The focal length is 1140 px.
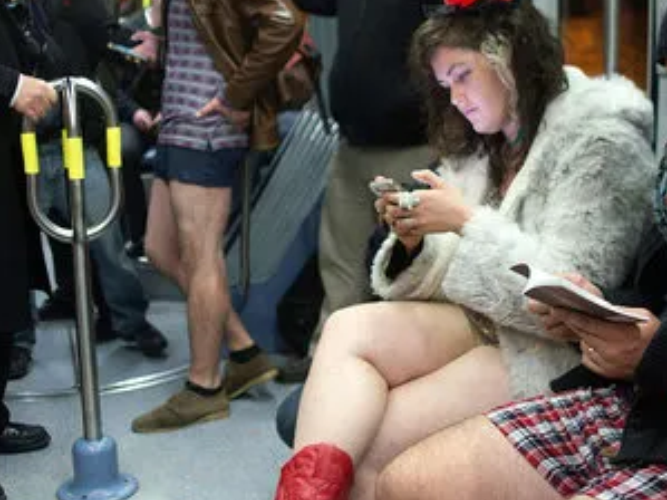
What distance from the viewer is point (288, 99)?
395 cm

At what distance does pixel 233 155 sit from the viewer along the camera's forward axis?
12.6ft

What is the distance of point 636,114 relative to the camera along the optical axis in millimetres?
2227

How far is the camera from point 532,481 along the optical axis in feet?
6.02

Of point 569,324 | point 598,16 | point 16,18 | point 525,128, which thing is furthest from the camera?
point 598,16

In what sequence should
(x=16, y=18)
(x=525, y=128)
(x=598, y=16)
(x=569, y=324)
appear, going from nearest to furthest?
(x=569, y=324) < (x=525, y=128) < (x=16, y=18) < (x=598, y=16)

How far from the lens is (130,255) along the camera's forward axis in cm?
505

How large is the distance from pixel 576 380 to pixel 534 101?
0.65 meters

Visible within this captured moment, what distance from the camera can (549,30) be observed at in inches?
95.0

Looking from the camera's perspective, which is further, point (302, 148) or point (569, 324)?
point (302, 148)

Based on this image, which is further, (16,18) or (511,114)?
(16,18)

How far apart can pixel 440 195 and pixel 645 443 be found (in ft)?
2.45

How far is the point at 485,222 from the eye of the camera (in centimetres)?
223

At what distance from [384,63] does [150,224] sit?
1031 millimetres

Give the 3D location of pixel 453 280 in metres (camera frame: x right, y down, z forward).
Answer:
(0.24, 0.06, 2.24)

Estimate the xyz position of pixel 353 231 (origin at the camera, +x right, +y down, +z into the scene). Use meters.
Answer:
(0.07, -0.07, 3.97)

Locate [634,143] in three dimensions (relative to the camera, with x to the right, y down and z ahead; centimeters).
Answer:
(58, -20, 217)

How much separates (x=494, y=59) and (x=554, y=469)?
0.90 metres

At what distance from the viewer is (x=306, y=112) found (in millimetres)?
4562

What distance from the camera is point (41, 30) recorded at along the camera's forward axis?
153 inches

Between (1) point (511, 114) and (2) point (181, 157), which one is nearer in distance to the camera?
(1) point (511, 114)

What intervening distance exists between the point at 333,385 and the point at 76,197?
1107mm

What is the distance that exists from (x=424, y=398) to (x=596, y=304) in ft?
1.88
